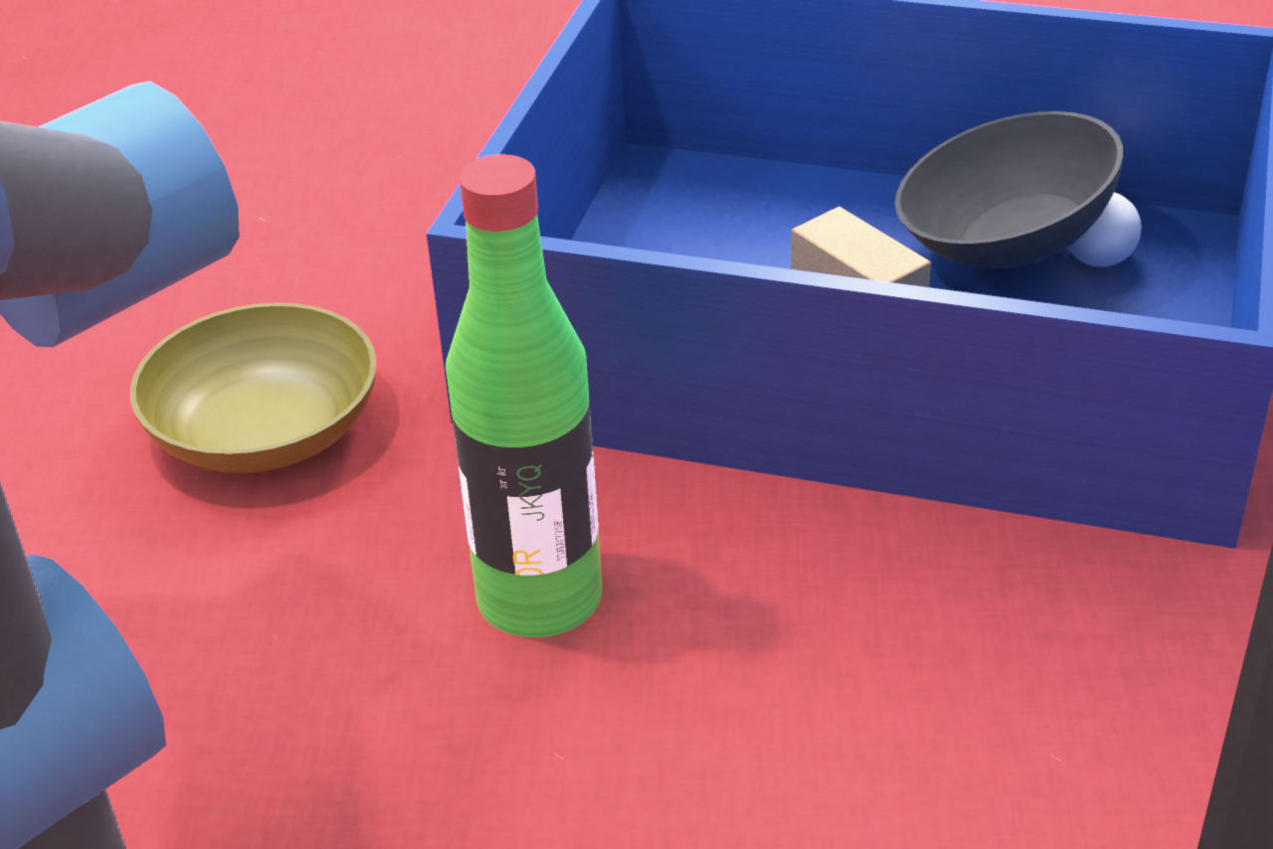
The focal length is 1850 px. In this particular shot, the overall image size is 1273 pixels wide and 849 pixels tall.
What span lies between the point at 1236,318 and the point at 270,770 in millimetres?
545

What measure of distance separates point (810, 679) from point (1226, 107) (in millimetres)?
453

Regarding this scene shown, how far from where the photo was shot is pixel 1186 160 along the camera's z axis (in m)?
1.082

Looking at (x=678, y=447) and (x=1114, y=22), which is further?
(x=1114, y=22)

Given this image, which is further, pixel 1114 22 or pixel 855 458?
pixel 1114 22

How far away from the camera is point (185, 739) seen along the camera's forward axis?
32.09 inches

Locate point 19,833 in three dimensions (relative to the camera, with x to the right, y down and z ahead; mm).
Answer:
(-187, 124, 560)

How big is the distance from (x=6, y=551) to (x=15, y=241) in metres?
0.094

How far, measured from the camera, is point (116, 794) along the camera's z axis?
0.792 metres

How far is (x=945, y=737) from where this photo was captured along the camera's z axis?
79.9 centimetres

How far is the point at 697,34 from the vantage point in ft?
3.680

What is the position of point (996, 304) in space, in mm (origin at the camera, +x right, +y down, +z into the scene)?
(163, -54, 838)

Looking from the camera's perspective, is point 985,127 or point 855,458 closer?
point 855,458

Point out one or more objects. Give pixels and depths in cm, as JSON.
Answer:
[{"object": "bowl", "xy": [1011, 188], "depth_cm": 107.2}]

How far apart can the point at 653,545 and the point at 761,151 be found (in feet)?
1.166

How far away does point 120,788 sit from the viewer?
79.5cm

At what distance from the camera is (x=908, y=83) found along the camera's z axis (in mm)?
1102

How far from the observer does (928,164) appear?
1068 mm
